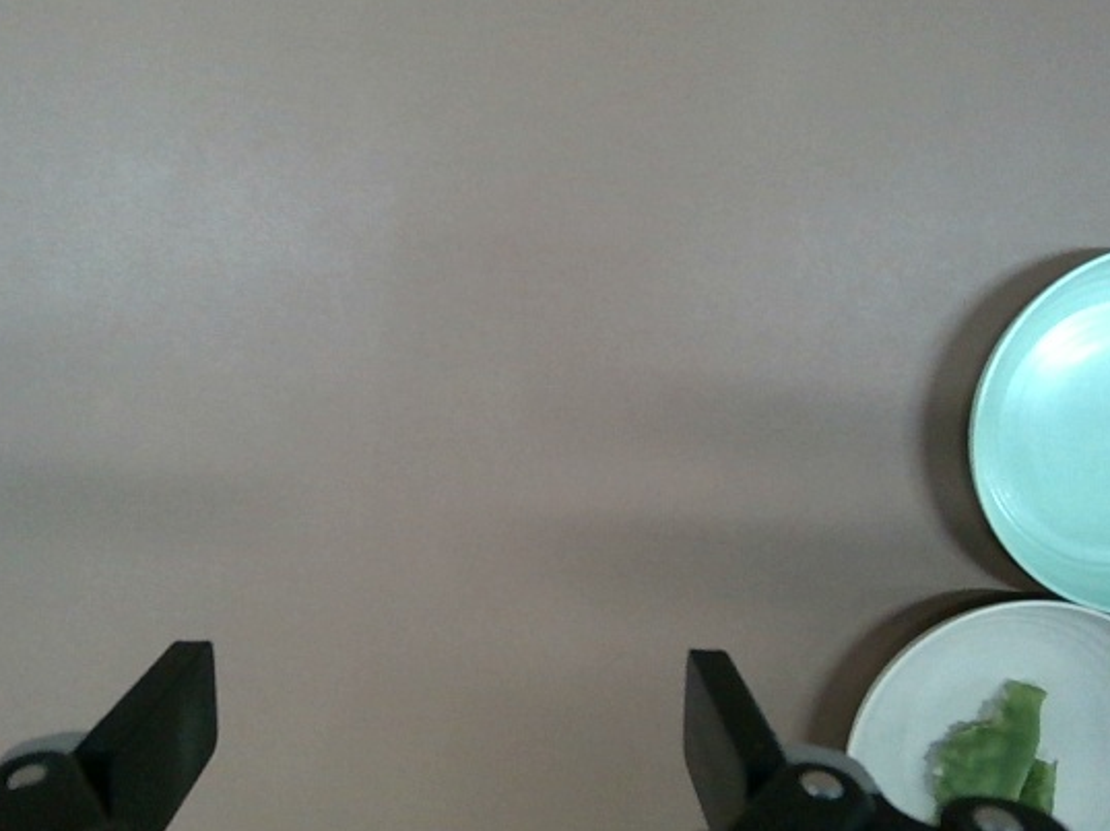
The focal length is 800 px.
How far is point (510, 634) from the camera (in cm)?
44.3
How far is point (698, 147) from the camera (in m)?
0.42
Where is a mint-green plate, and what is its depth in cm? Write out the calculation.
Position in the image: (1065, 392)
Edge pixels: (1062, 279), (1062, 594)
Span in pixels = 594 - 279 = 315 px
Actual span: about 16.7 cm
Distance from the camera = focal length * actual span / span in pixels = 800 * 16.7 / 315 = 42.4 cm
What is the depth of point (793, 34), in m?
0.42
